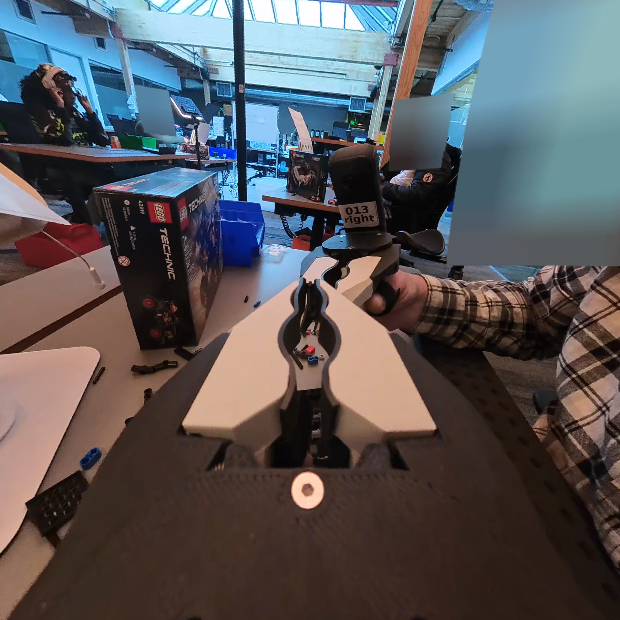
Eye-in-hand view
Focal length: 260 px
Measure the blue bin at (240, 231) to the Lego box at (161, 255), straight line. Answer in a sentence. -> The actual distance between the blue bin at (240, 231) and the Lego box at (161, 255) is close to 10.9 inches.
If I'm looking through this camera, how far away is the blue bin at (240, 231)? Answer in a sentence. -> The camera's distance to the blue bin at (240, 231) comes out to 21.2 inches.
The point at (36, 108) — depth? Answer in a sentence. -> Along the camera's viewing axis, the point at (36, 108) is 80.7 inches out.
How far back from the lens is the Lego box at (161, 255)? Answer in a sentence. -> The camera's distance to the Lego box at (161, 255) comes out to 11.1 inches.
